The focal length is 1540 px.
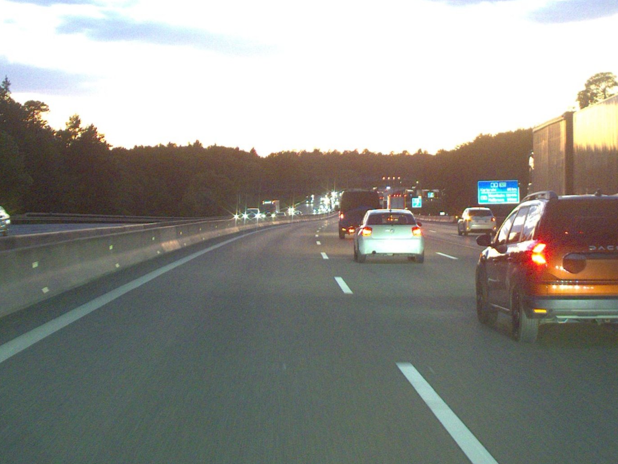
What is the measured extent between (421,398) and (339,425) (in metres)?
1.68

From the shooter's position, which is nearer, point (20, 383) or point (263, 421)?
point (263, 421)

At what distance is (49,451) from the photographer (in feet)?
31.3

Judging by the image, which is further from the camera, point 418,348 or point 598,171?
point 598,171

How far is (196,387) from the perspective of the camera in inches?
509

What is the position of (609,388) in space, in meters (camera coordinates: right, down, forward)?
(2.53, 1.31, 13.05)

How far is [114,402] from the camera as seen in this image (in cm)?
1193

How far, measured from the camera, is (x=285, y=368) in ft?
47.4

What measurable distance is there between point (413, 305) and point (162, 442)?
1393 centimetres

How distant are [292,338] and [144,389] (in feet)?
16.8

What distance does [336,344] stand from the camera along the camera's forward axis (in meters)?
17.0

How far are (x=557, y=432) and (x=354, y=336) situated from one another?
763 centimetres

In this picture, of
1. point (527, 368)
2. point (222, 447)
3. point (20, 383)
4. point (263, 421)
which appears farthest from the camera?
point (527, 368)

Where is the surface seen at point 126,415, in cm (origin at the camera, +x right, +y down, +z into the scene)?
(-133, 132, 1117)

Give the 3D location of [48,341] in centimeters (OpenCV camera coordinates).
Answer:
(-287, 119, 1699)

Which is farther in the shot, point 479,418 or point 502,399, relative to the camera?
point 502,399

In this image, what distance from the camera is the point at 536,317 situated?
54.4 ft

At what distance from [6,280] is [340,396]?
363 inches

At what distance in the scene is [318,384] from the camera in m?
13.3

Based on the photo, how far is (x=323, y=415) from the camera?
11.3 m

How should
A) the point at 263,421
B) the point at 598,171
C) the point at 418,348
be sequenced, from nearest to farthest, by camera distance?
the point at 263,421 → the point at 418,348 → the point at 598,171

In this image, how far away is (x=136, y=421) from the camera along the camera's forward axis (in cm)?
1089

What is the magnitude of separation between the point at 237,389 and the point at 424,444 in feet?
10.4
